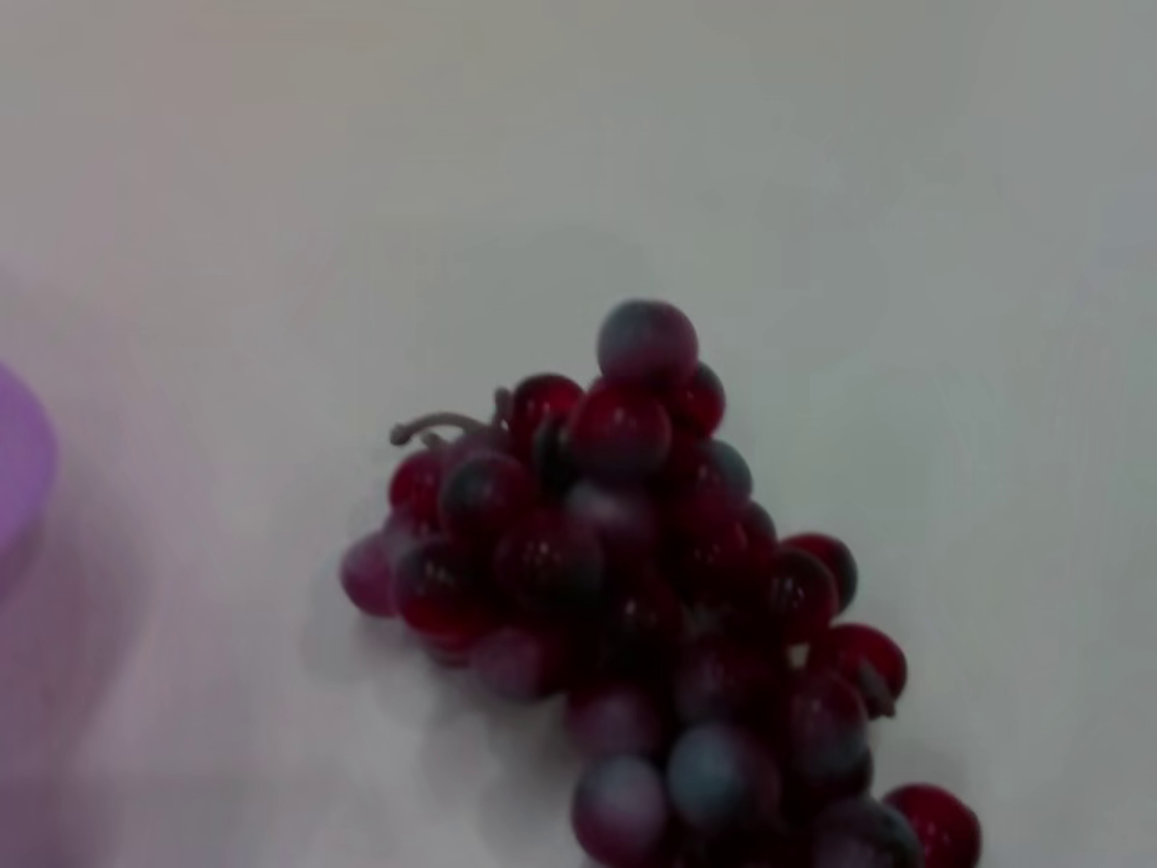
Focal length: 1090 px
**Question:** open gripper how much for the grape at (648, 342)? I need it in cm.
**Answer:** 1.8 cm

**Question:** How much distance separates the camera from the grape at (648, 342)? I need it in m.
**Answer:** 0.200 m

